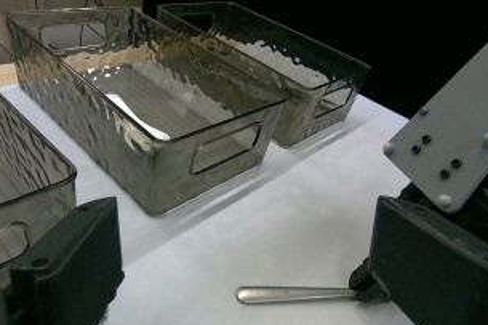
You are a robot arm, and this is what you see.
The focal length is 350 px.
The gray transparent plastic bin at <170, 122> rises 3 inches from the work surface.
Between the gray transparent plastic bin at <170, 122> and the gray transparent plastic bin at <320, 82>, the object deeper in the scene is the gray transparent plastic bin at <320, 82>.
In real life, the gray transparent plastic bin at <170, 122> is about 11 inches long.
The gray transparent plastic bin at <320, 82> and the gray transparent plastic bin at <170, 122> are 9 inches apart.
